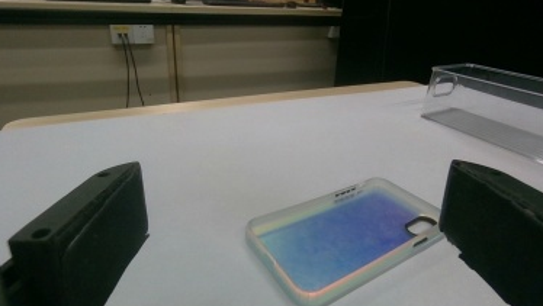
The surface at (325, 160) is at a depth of 33.9 centimetres.
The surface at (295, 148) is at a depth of 35.8 centimetres.
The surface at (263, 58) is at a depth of 168.3 centimetres.
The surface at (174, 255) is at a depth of 20.7 centimetres.
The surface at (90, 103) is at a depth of 131.0 centimetres.
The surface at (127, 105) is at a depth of 138.6 centimetres.
